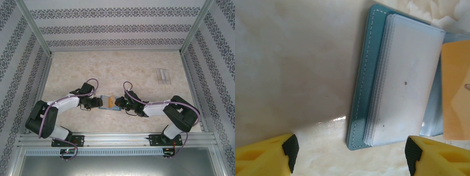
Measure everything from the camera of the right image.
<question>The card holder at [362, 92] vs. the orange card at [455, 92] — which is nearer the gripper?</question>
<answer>the card holder</answer>
